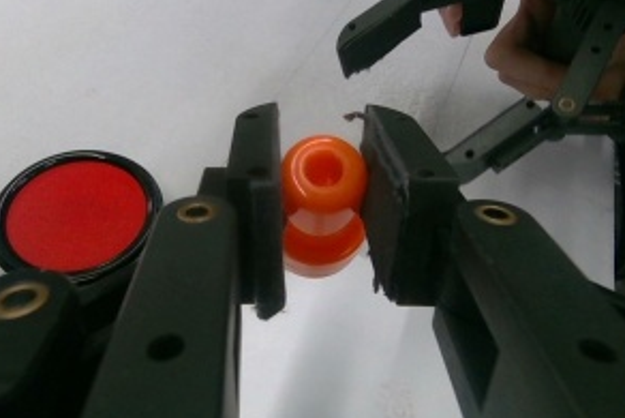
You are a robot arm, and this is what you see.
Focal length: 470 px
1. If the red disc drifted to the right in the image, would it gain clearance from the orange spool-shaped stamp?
no
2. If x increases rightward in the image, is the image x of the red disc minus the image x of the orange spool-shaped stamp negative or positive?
negative
